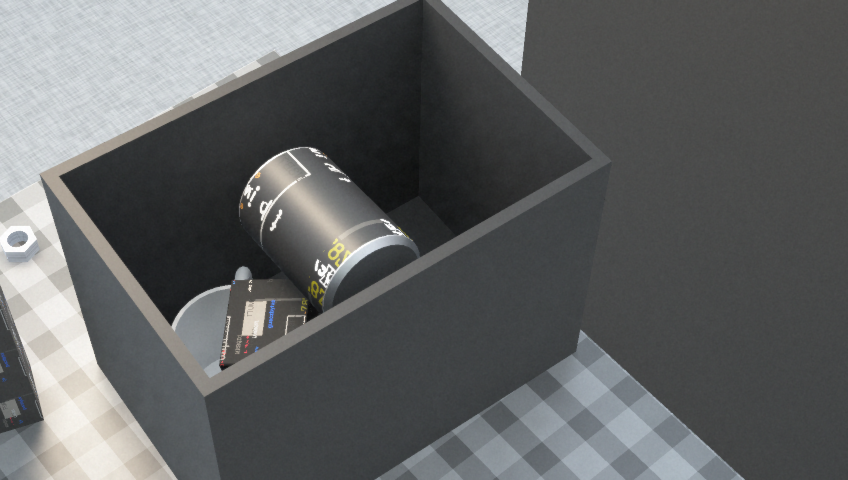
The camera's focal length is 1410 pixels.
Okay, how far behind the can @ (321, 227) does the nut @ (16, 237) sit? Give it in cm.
Approximately 24.4 cm.
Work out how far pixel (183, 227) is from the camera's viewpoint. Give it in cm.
Roughly 99.2 cm from the viewpoint.
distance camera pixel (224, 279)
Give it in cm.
Roughly 106.6 cm from the viewpoint.
